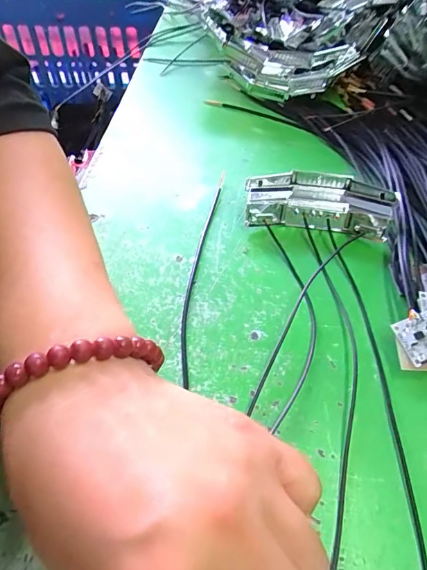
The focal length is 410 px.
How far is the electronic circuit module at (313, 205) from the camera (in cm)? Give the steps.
Opposite edges: (245, 191), (396, 207)
Actual size: about 10.5 cm
Size in pixels = sqrt((396 - 245)^2 + (207 - 191)^2) = 152 px
Depth = focal length * actual size / size in pixels = 410 * 10.5 / 152 = 28.3 cm
